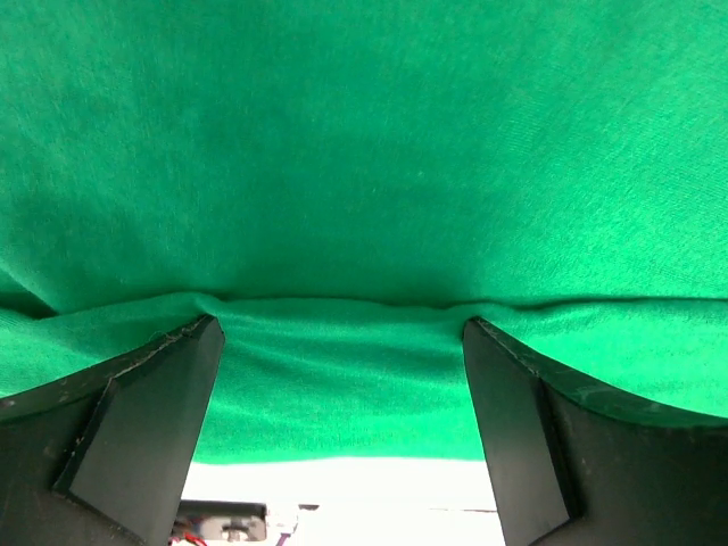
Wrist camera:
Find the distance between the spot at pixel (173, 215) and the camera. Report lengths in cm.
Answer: Roughly 12.5 cm from the viewpoint.
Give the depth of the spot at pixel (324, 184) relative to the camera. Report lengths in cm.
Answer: 12.1 cm or so.
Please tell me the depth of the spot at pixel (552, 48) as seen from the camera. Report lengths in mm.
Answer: The depth is 91 mm.
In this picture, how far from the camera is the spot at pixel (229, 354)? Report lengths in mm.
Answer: It's about 154 mm away.
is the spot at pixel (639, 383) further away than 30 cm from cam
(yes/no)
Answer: no
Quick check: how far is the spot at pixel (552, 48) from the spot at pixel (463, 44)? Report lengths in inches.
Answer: That's roughly 0.7 in.
